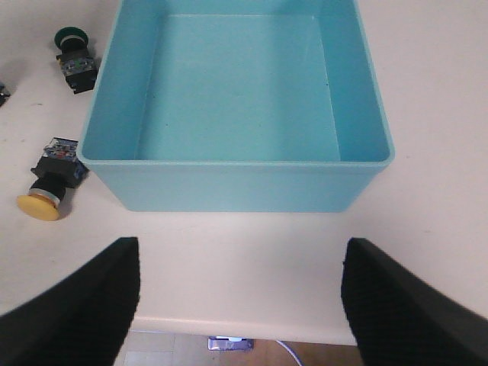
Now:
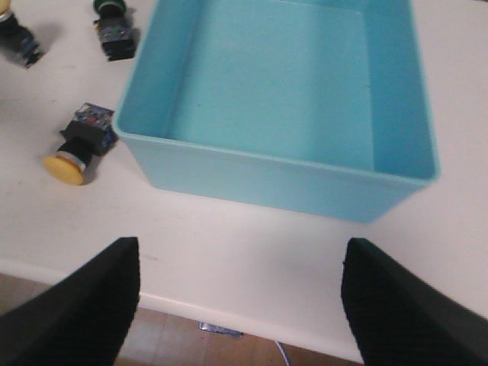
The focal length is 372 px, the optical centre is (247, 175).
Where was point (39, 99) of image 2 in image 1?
[8, 141]
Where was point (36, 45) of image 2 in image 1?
[3, 86]
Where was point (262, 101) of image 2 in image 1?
[228, 112]
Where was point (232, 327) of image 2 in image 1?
[224, 336]
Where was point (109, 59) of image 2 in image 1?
[74, 91]
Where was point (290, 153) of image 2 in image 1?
[261, 158]
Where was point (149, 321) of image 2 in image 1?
[157, 351]
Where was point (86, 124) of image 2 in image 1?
[56, 159]
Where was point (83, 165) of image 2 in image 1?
[57, 200]
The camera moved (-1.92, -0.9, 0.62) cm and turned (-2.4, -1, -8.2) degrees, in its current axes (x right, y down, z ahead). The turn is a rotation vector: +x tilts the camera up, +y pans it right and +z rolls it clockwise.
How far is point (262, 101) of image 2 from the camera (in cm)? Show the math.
In image 1: (228, 112)
Lens distortion: small
Corrected for the turn = (228, 112) rotated by (2.4, 1, 8.2) degrees = (245, 94)
Disparity in x = 245 - 262 = -17 px
Pixels from centre = 245 - 247 = -2 px
Depth = (focal length × move right - pixels from centre × move ahead) / disparity = (372 × (-1.92) - (-2) × 0.62) / (-17) = (-714.24 - (-1.24)) / (-17) = -713 / (-17) = 41.9 cm
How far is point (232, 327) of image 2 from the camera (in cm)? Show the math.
In image 1: (224, 336)
Lens distortion: small
Corrected for the turn = (224, 336) rotated by (2.4, 1, 8.2) degrees = (210, 313)
Disparity in x = 210 - 232 = -22 px
Pixels from centre = 210 - 247 = -37 px
Depth = (focal length × move right - pixels from centre × move ahead) / disparity = (372 × (-1.92) - (-37) × 0.62) / (-22) = (-714.24 - (-22.94)) / (-22) = -691.3 / (-22) = 31.4 cm
